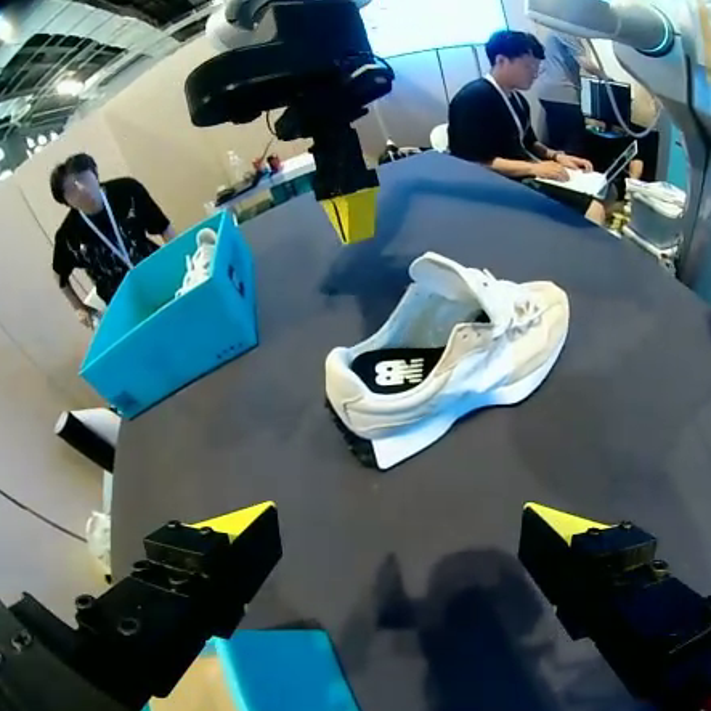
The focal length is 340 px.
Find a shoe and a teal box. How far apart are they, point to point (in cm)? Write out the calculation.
Shoe: at (467, 341), depth ≈ 27.3 cm
Teal box: at (158, 341), depth ≈ 40.7 cm
Offset in the image plane ≈ 41.6 cm
Depth offset = 40.7 - 27.3 = 13.4 cm
Total distance = √(offset in the image plane² + depth offset²) = √(41.6² + 13.4²) = 43.7 cm
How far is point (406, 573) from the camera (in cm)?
26.3
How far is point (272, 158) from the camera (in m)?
1.473
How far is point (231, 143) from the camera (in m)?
1.665
